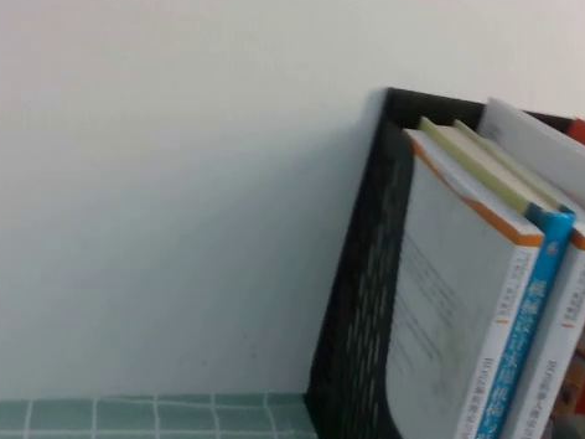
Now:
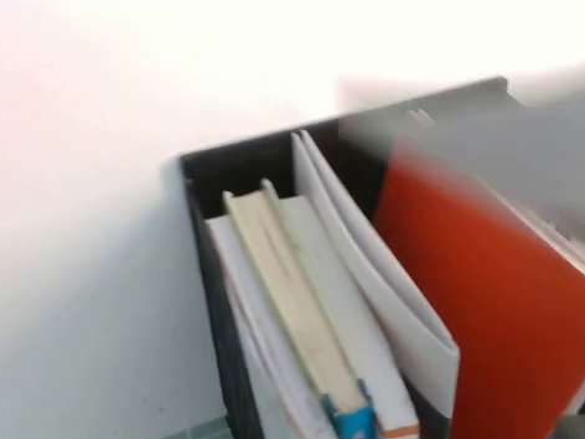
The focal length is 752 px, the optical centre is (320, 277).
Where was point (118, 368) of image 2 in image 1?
[243, 285]
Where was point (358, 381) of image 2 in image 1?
[559, 206]
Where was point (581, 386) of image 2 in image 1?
out of view
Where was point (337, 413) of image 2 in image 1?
[545, 212]
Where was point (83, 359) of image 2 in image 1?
[222, 257]
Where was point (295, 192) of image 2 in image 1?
hidden
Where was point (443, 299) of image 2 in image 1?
hidden
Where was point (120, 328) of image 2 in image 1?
[265, 238]
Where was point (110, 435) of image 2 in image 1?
[201, 363]
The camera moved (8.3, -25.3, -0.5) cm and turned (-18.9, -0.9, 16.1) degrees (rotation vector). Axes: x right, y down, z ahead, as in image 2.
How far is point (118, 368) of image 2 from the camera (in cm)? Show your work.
Same point in image 1: (243, 285)
Lens distortion: small
With the camera's turn undone = (243, 285) rotated by (18.9, 0.9, -16.1) degrees = (221, 53)
Shift in y = 53 − 368 = -315 px
Pixels from centre = 53 − 277 = -224 px
Depth = (focal length × move down − pixels from centre × move ahead) ÷ shift = (752 × (-25.3) − (-224) × (-0.5)) ÷ (-315) = (-19025.6 − 112) ÷ (-315) = -19137.6 ÷ (-315) = 60.8 cm
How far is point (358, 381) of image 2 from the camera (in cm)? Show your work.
Same point in image 1: (559, 206)
Lens distortion: small
With the camera's turn undone = (559, 206) rotated by (18.9, 0.9, -16.1) degrees = (529, -136)
Shift in y = -136 − 381 = -517 px
Pixels from centre = -136 − 277 = -413 px
Depth = (focal length × move down − pixels from centre × move ahead) ÷ shift = (752 × (-25.3) − (-413) × (-0.5)) ÷ (-517) = (-19025.6 − 206.5) ÷ (-517) = -19232.1 ÷ (-517) = 37.2 cm
